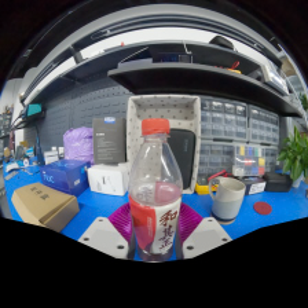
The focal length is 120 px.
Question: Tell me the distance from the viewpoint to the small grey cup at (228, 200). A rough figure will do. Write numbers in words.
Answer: twenty-two centimetres

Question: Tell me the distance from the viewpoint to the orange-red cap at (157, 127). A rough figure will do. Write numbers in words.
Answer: ten centimetres

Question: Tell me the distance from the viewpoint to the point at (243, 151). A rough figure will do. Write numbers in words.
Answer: forty centimetres

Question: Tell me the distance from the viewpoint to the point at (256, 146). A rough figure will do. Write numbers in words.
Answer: thirty-nine centimetres

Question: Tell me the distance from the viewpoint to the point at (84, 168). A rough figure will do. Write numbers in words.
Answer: forty-one centimetres

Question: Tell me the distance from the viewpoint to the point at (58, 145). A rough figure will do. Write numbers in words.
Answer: eighty-four centimetres

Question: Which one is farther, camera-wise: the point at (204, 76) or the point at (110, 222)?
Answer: the point at (204, 76)

